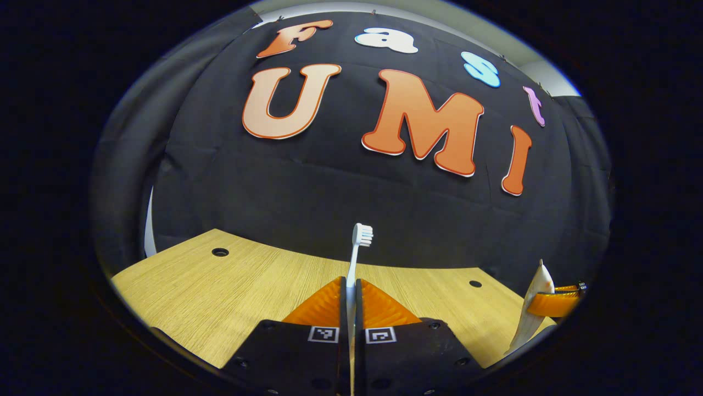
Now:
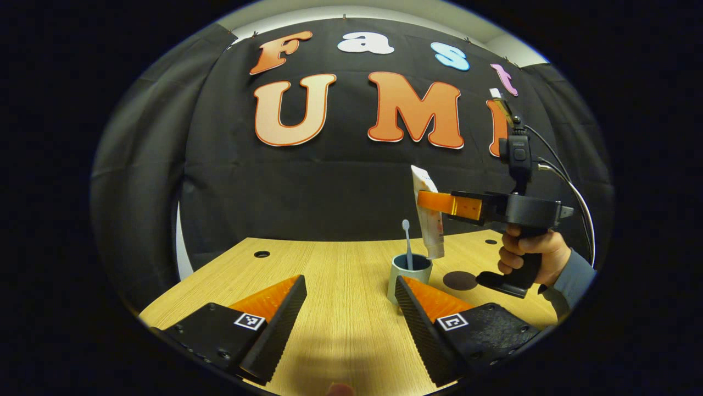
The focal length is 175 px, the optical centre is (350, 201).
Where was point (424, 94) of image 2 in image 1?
[441, 104]
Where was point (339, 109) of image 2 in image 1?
[336, 106]
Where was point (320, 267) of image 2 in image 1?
[274, 282]
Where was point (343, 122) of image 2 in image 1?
[337, 122]
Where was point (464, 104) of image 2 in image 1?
[485, 125]
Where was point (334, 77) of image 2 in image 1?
[339, 68]
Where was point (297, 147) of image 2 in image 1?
[279, 141]
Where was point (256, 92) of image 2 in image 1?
[254, 76]
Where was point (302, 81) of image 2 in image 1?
[303, 69]
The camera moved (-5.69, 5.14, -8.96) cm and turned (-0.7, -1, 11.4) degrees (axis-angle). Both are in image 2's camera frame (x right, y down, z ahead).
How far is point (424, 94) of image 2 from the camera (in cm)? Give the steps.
Match in image 1: (441, 104)
Lens distortion: too large to triangulate
Depth ≈ 51.6 cm
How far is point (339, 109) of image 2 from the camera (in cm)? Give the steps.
Match in image 1: (336, 106)
Lens distortion: too large to triangulate
Depth ≈ 53.5 cm
